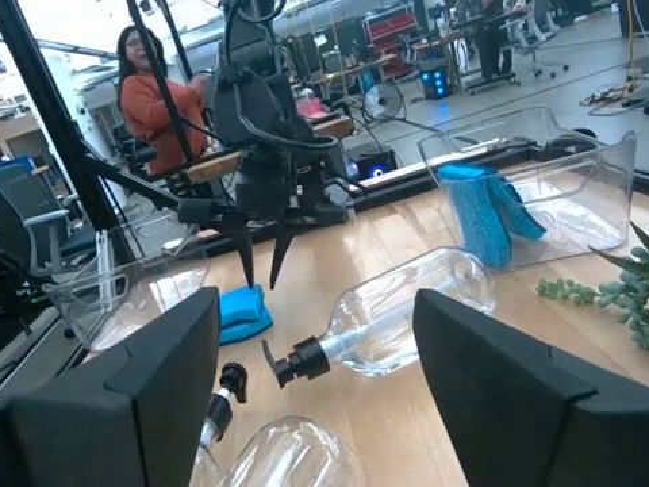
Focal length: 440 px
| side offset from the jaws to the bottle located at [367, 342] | right 6.4 centimetres |
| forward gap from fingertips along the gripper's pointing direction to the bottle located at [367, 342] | 20.6 centimetres |
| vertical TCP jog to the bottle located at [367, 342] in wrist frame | down 14.4 centimetres |
